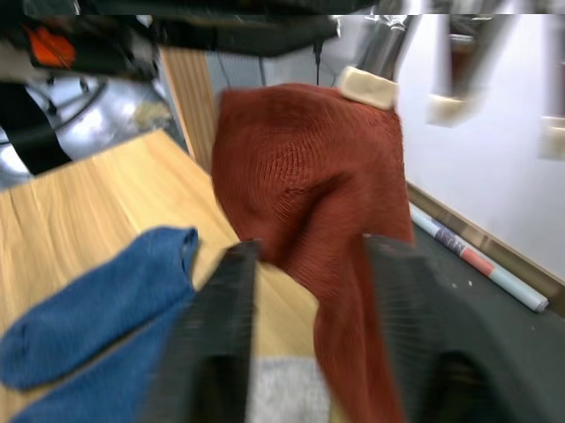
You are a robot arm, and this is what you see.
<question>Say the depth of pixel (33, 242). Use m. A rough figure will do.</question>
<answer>~0.38 meters</answer>
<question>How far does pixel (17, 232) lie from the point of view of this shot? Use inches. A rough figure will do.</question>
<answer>~16 inches</answer>
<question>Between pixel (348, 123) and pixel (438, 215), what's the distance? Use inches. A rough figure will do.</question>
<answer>~46 inches</answer>
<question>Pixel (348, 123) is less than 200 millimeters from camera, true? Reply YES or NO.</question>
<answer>YES</answer>
